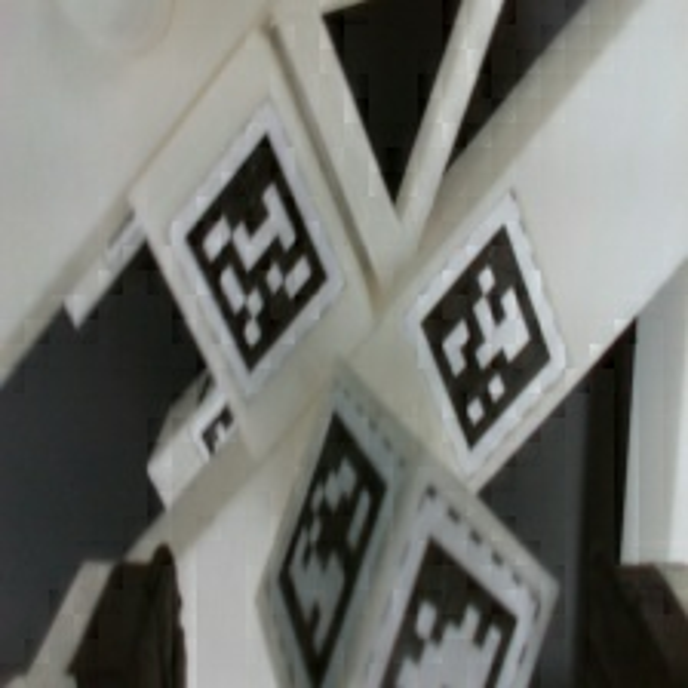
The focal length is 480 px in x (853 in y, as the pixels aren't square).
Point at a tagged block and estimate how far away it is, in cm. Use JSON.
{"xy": [382, 569], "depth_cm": 6.7}
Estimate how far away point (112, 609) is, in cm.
7.2
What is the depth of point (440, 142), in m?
0.102
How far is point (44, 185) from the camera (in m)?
0.093
